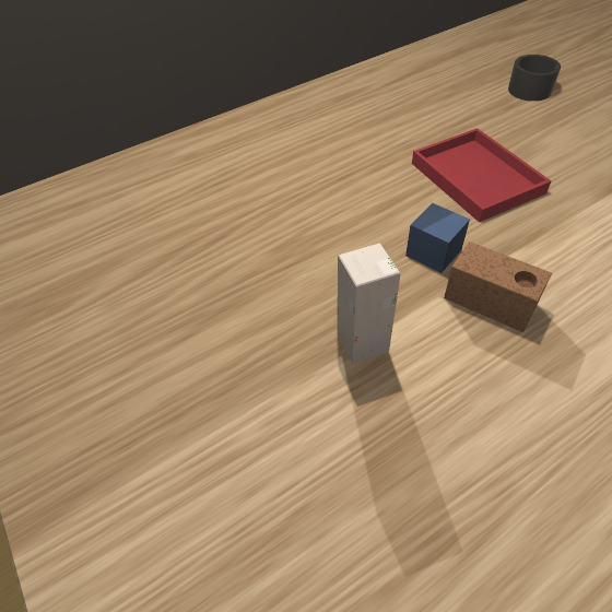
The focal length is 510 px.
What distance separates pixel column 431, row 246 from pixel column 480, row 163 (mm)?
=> 166 mm
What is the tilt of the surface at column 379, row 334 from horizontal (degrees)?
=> 90 deg
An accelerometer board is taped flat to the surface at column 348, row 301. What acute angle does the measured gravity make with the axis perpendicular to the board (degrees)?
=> 90 deg
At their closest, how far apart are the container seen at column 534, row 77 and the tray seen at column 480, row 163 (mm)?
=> 113 mm
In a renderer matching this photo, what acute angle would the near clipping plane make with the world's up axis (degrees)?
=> 50 deg
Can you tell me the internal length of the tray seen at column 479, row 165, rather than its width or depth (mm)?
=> 104 mm
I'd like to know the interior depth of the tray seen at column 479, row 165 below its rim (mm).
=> 12 mm
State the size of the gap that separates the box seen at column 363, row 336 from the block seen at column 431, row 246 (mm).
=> 82 mm
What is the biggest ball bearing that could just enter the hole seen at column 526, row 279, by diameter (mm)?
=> 17 mm
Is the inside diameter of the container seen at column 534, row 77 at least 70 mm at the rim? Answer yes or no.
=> No
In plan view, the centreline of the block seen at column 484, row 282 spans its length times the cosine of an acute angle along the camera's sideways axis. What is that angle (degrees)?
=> 34 deg
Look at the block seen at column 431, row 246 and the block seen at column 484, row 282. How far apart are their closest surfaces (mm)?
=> 13 mm
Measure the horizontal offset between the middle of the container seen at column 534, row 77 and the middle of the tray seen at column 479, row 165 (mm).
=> 202 mm
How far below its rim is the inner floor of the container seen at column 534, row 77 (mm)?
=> 31 mm
